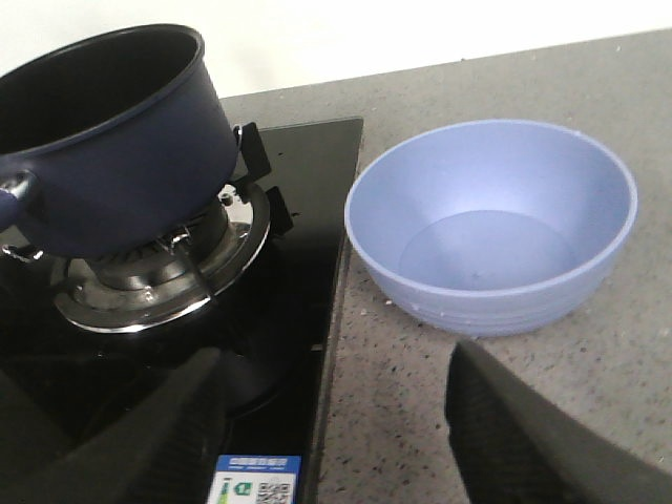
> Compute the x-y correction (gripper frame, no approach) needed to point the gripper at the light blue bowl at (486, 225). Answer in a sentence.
Shift 10.4 centimetres right and 4.3 centimetres down.
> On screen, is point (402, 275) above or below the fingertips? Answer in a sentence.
In the image, point (402, 275) is above the fingertips.
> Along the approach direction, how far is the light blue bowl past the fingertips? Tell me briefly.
Around 23.6 centimetres to go.
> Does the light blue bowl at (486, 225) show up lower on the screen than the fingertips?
No.
